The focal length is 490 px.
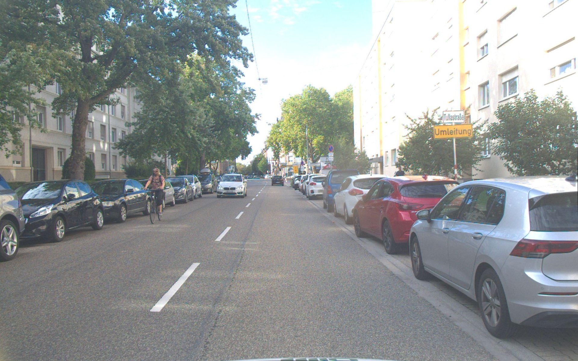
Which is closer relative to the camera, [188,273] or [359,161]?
[188,273]

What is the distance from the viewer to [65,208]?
1191cm

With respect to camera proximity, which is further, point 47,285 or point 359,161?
point 359,161

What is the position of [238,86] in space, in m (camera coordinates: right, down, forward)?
(-7.59, -11.99, 67.08)

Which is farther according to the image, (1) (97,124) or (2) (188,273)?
(1) (97,124)

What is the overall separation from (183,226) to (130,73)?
15.4m

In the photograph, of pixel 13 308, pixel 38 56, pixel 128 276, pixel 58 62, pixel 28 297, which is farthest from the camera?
pixel 58 62

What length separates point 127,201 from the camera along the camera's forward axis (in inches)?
660

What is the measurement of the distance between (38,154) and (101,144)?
11.7 metres

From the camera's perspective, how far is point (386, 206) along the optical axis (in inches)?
382

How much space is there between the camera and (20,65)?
55.9 ft

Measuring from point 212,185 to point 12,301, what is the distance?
115ft

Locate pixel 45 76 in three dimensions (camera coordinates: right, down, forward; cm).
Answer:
(-1031, -398, 2016)

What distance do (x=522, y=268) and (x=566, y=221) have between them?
0.61m

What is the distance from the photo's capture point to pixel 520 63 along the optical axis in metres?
23.2

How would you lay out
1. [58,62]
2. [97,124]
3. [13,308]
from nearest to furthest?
[13,308]
[58,62]
[97,124]

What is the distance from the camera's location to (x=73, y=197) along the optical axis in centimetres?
1248

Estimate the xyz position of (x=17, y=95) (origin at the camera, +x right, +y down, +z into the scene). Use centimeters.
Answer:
(-991, -281, 1743)

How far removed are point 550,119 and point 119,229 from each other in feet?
47.2

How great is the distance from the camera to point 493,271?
482cm

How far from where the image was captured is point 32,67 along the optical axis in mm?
16856

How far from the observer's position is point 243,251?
10.0 metres

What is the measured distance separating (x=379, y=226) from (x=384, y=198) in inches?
49.4
